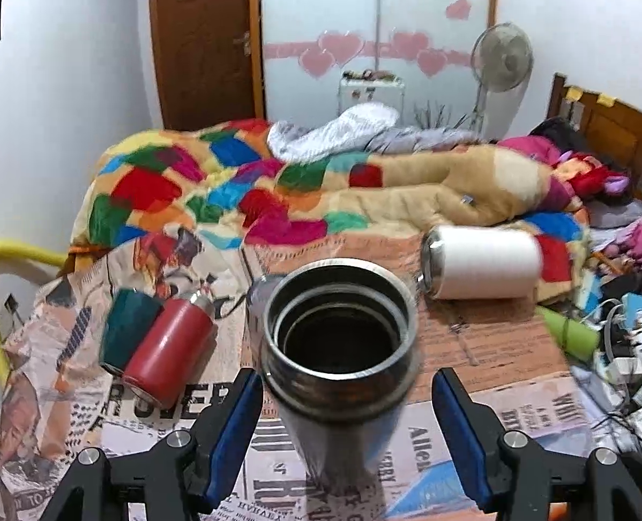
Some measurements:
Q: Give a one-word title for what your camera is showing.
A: Flasks
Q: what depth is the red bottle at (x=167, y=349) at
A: 11.2 inches
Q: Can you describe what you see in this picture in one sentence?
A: An open steel flask stands between two black and blue gripper jaws on spread newspaper, with red, dark green and white containers lying nearby and a colourful blanket and a fan behind.
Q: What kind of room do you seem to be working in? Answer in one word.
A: Bedroom
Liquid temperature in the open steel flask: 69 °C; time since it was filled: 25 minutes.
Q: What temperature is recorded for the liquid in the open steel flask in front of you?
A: The liquid is recorded at 69 °C.
